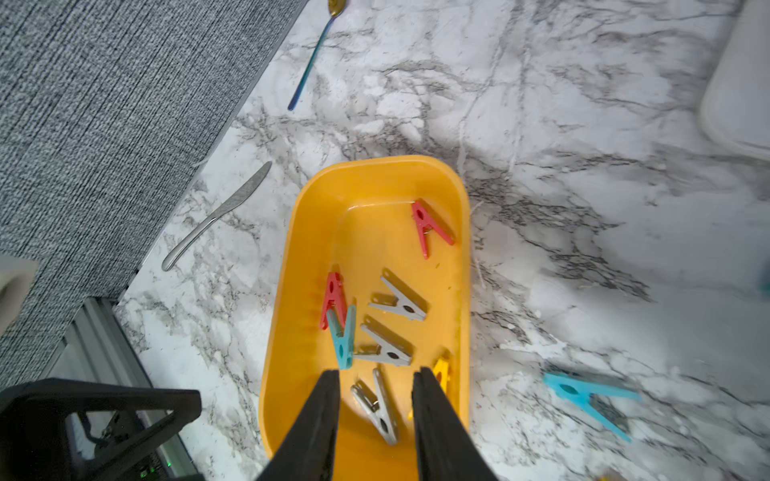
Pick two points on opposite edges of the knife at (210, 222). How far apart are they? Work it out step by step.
True size ~ 22.2 cm
Endpoints: (161, 268), (270, 168)
Apparent size = sqrt((270 - 161)**2 + (268 - 168)**2) = 148 px
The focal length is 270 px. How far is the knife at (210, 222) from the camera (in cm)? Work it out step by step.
Distance = focal length * true size / apparent size = 270 * 22.2 / 148 = 40.5 cm
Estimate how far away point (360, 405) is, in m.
0.247
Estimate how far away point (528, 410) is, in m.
0.210
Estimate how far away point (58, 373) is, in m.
0.438
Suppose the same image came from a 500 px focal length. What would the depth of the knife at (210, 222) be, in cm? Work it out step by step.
Distance = focal length * true size / apparent size = 500 * 22.2 / 148 = 75.0 cm
